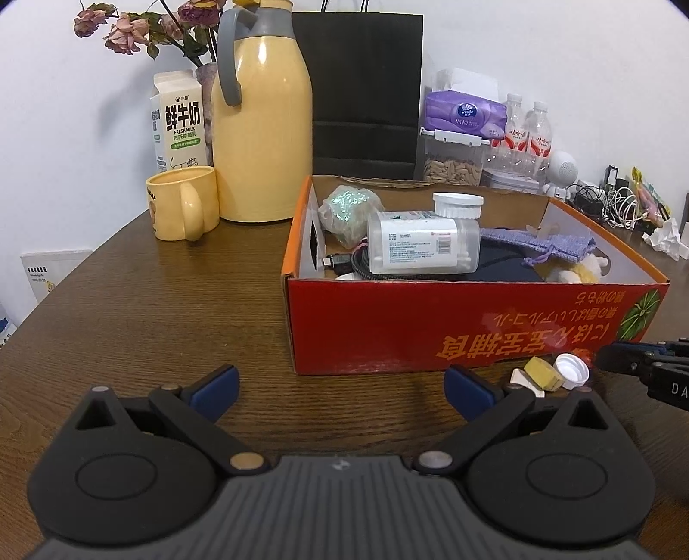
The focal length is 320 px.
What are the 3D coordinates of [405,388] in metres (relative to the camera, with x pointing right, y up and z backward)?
(0.038, -0.061, -0.186)

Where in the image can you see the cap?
[570,371]

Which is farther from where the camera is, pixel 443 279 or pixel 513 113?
pixel 513 113

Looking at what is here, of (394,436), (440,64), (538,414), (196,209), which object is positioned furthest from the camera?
(440,64)

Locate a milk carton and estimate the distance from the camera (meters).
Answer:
(178,121), 0.396 meters

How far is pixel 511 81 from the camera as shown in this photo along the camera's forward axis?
19.52 inches

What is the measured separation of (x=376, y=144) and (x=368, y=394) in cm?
42.3

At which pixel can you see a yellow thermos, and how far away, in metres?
(262,129), 0.343 metres

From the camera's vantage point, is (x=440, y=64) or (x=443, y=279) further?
(x=440, y=64)

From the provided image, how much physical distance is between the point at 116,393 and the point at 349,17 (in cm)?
56.3

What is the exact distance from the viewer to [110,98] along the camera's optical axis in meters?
0.490

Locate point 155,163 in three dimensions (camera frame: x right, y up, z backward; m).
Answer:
(-0.415, 0.277, -0.586)

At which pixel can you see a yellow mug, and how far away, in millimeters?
(181, 209), 336 millimeters

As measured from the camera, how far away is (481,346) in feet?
0.605

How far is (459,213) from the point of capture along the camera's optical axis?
0.730ft

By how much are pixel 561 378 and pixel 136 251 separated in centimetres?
44.5

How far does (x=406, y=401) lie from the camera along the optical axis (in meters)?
0.178

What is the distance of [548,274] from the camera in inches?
8.90

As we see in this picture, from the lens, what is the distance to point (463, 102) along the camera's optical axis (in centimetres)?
42.0

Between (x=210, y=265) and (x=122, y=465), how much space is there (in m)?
0.285

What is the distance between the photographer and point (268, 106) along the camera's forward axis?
0.330 meters
